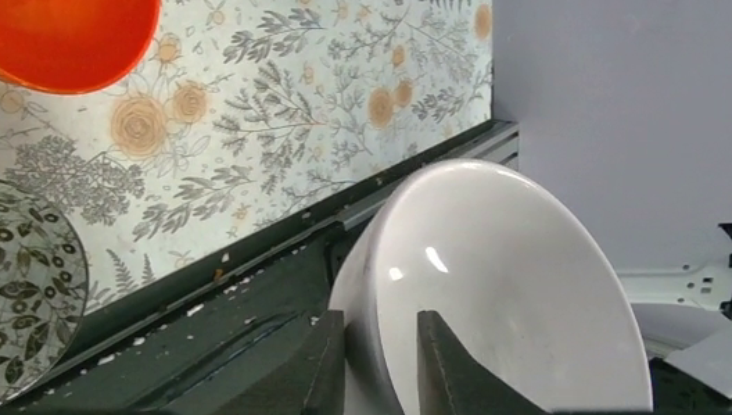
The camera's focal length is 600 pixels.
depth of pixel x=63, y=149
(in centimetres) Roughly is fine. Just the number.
36
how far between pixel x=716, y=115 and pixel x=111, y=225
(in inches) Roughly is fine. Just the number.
26
